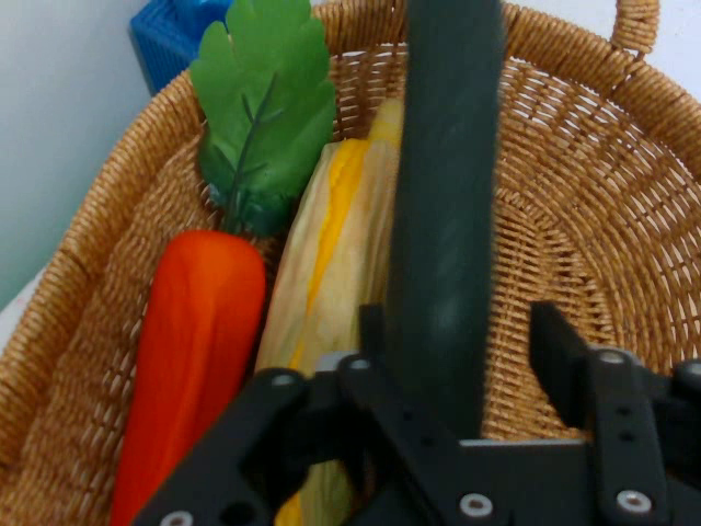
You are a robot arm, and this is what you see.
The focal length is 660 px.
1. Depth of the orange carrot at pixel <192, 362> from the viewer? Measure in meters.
around 0.246 meters
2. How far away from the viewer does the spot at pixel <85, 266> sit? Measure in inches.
around 9.3 inches
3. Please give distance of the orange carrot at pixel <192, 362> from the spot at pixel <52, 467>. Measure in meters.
around 0.058 meters
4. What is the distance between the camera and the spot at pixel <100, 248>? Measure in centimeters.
around 24.4 centimeters
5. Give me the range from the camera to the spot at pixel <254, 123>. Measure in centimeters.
around 27.6 centimeters
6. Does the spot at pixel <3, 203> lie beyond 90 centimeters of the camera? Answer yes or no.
no
